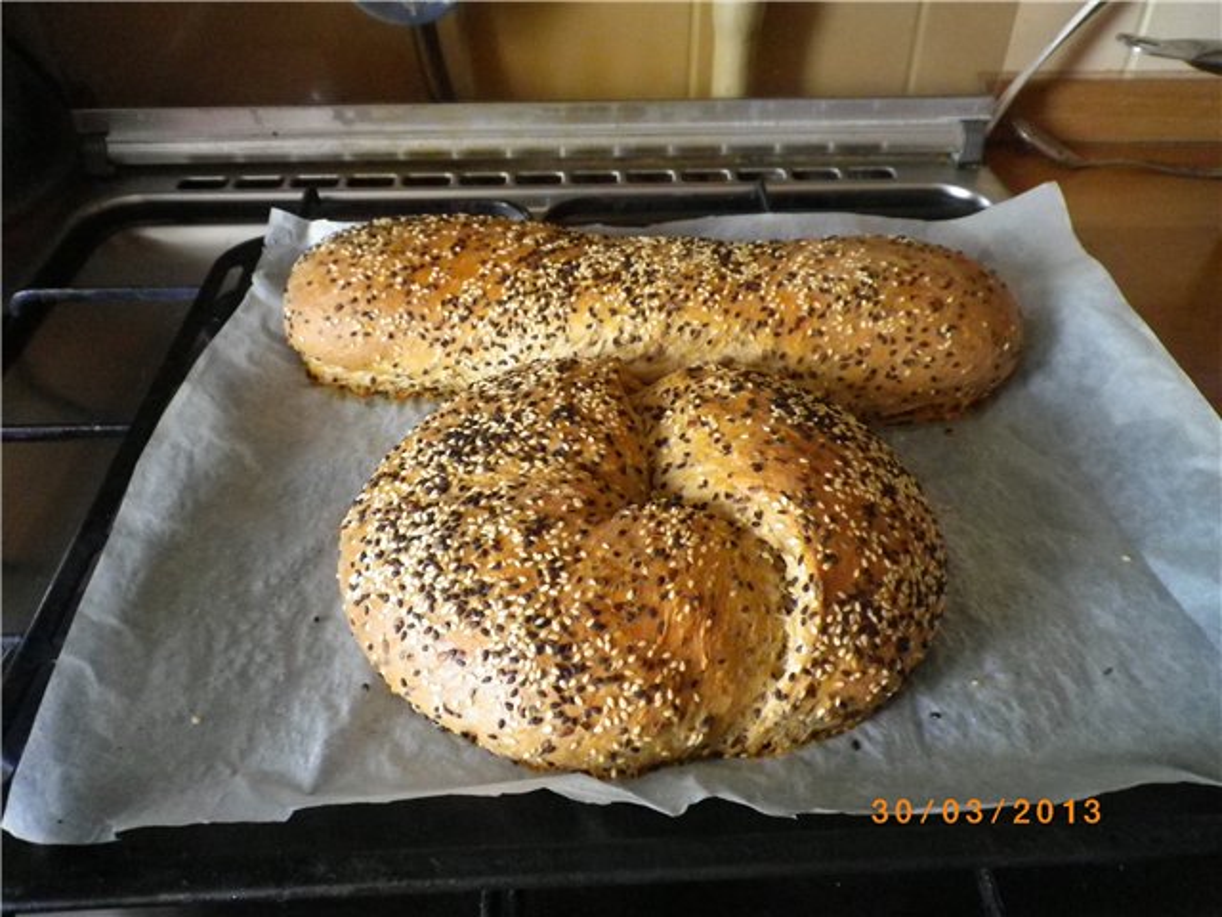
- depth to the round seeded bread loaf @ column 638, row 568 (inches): 19.3
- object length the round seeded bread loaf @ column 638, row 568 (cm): 22.0
